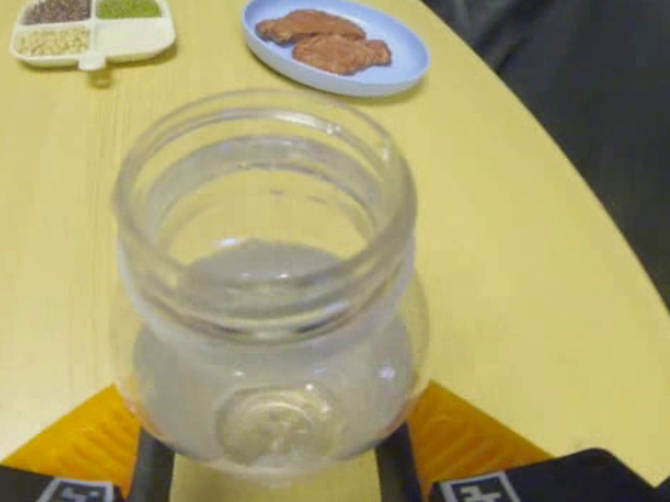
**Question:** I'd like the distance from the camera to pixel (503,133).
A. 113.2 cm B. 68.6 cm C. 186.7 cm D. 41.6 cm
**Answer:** D. 41.6 cm

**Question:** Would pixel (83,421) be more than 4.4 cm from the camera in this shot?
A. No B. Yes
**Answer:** B. Yes

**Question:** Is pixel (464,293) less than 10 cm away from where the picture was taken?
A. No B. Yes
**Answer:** A. No

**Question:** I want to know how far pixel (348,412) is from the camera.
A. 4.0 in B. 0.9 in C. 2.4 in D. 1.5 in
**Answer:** A. 4.0 in

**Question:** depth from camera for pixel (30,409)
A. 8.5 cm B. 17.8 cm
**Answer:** B. 17.8 cm

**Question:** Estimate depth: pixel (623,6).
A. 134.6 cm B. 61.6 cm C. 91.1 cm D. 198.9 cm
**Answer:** B. 61.6 cm

